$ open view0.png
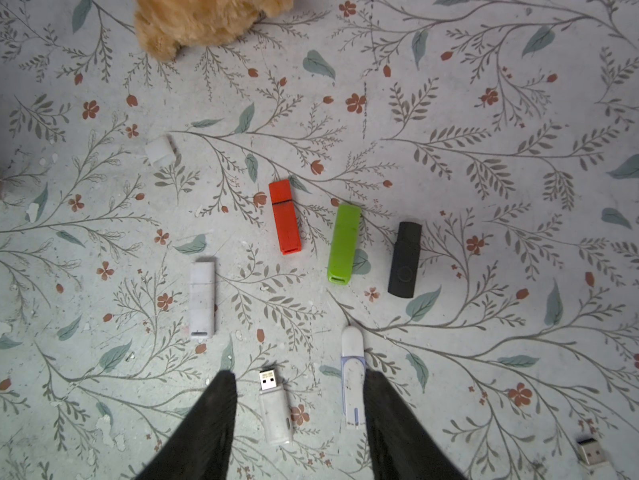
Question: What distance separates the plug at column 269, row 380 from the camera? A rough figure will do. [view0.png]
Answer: 0.20 metres

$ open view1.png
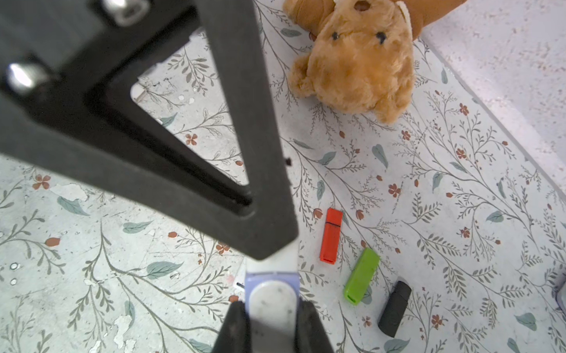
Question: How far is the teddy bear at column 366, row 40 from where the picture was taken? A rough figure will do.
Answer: 0.27 metres

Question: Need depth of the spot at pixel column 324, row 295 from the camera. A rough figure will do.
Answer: 0.28 metres

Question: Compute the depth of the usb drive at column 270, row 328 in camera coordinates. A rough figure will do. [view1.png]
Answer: 0.09 metres

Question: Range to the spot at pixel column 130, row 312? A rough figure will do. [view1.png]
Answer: 0.23 metres

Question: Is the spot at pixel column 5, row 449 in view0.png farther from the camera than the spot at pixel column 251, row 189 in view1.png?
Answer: yes

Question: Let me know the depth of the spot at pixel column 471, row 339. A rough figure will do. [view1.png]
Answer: 0.32 metres

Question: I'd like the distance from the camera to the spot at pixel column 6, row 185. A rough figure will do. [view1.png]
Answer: 0.23 metres

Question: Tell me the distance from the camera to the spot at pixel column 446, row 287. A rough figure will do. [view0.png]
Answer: 0.22 metres

